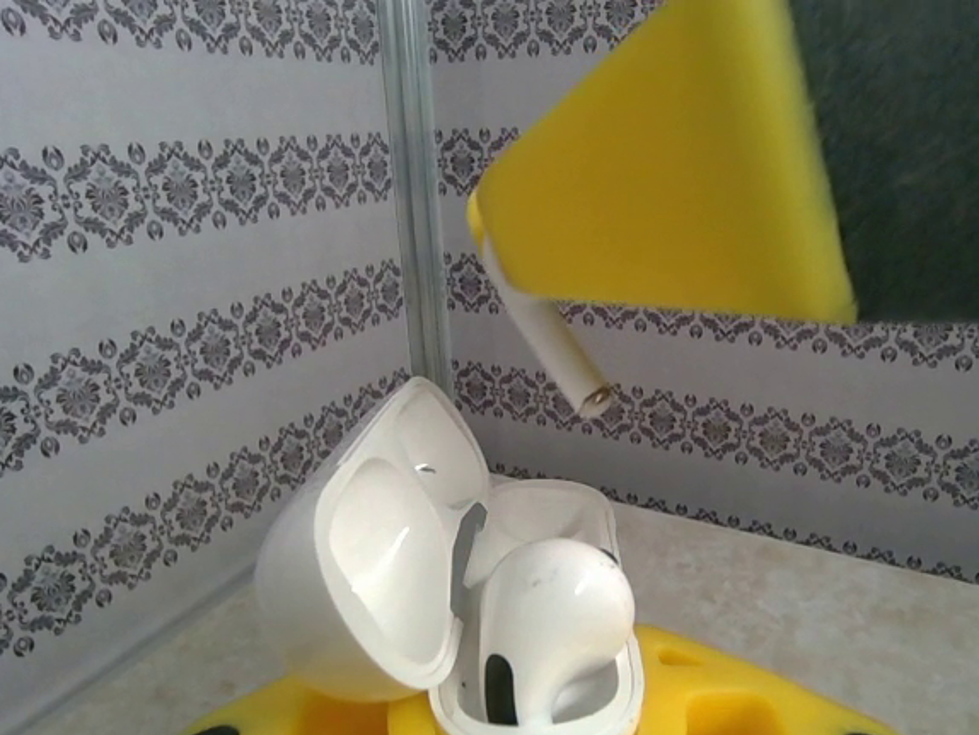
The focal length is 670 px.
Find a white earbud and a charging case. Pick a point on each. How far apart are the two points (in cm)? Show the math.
White earbud: at (558, 596), depth ≈ 7.5 cm
Charging case: at (377, 558), depth ≈ 7.7 cm
Difference in the image plane ≈ 2.1 cm
Depth difference = 7.7 - 7.5 = 0.2 cm
Total distance = √(difference in the image plane² + depth difference²) = √(2.1² + 0.2²) = 2.1 cm
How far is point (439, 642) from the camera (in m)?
0.08
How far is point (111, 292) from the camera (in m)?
0.49
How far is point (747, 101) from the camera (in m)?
0.06
